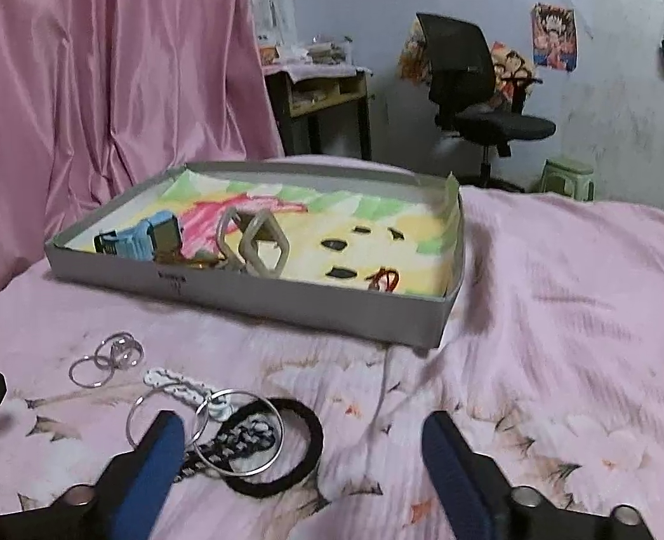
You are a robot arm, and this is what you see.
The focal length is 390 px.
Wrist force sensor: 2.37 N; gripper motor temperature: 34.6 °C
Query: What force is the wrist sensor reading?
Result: 2.37 N
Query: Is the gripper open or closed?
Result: The gripper is open.
Query: Tell me how far into the scene the spot at pixel (601, 155) sits, measured from the camera. (Unit: millimetres) Digits only.
Result: 1705
Query: At what distance from the camera does the spot at pixel (538, 333) appear? (Unit: millimetres) Digits only.
Result: 229
Query: Please determine whether the grey tray @ (297, 303) is closer to the camera than the spot at pixel (129, 410).
Result: no
Query: Say whether the blue watch @ (145, 239) is located less than 380mm from the camera that shot this.
Result: yes
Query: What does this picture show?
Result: A shallow grey box holding a few small accessories sits on a pink floral bedspread, with rings and bands lying in front of it and a desk and black office chair in the background.
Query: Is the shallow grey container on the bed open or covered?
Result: It is open at the top.
